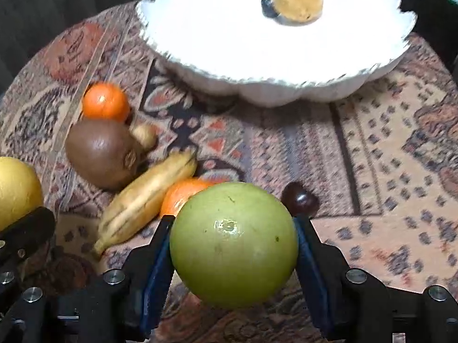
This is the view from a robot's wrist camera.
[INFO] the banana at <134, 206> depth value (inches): 7.4
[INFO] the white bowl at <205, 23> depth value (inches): 13.0
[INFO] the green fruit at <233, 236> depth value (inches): 3.3
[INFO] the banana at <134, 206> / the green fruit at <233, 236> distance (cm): 12.5
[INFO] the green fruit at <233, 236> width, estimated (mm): 43
